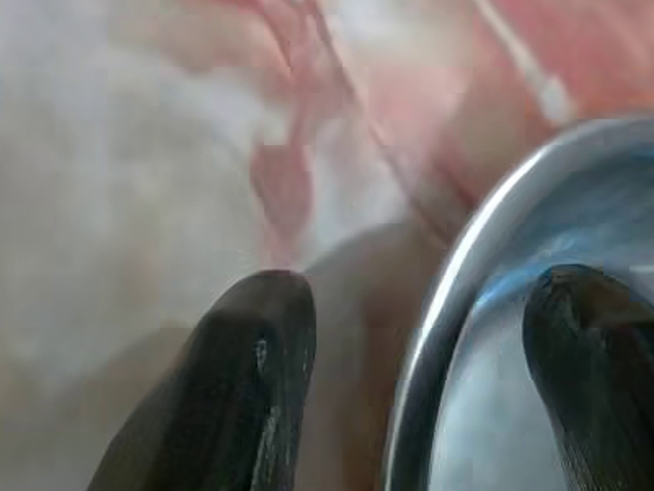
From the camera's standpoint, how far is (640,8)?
0.749 ft

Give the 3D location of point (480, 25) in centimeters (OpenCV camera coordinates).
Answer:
(4.3, -6.2, 18.4)

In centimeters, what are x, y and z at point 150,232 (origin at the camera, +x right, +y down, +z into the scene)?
(-3.2, -0.2, 12.4)

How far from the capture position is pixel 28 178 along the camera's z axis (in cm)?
11.7

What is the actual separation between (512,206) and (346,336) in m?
0.044

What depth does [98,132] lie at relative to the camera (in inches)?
4.92

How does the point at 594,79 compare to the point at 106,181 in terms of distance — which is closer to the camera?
the point at 106,181

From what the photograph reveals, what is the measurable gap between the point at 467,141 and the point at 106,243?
0.094 meters

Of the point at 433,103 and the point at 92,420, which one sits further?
the point at 433,103

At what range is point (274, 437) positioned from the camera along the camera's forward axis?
6.9cm

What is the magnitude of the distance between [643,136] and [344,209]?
7.2cm

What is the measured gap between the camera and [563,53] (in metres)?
0.200

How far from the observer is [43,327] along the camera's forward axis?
11.2cm

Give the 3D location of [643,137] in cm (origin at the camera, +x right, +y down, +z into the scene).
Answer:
(7.3, -2.5, 14.8)

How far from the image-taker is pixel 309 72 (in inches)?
5.96

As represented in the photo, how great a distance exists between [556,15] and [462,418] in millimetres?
136

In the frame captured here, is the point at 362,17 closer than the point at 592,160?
No

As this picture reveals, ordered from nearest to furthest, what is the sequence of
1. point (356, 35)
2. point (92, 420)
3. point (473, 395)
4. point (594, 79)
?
point (92, 420)
point (473, 395)
point (356, 35)
point (594, 79)

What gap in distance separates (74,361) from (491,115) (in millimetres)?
121

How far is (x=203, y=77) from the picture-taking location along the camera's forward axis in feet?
0.454

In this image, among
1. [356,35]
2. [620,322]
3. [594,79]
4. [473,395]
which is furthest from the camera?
[594,79]

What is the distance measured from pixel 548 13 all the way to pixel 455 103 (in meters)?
0.058

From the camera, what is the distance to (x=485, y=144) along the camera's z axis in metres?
0.172
